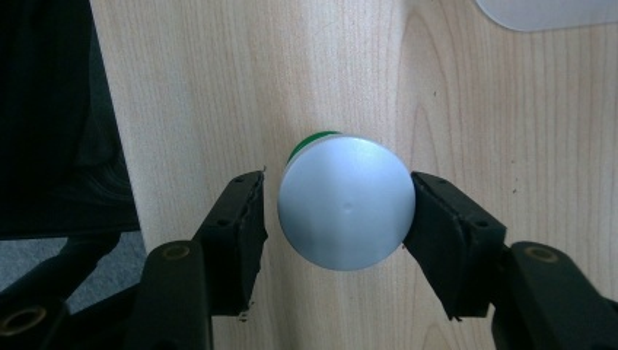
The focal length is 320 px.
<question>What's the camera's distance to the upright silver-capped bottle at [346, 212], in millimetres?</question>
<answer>84</answer>
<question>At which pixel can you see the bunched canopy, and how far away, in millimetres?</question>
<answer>can't see any bunched canopy</answer>
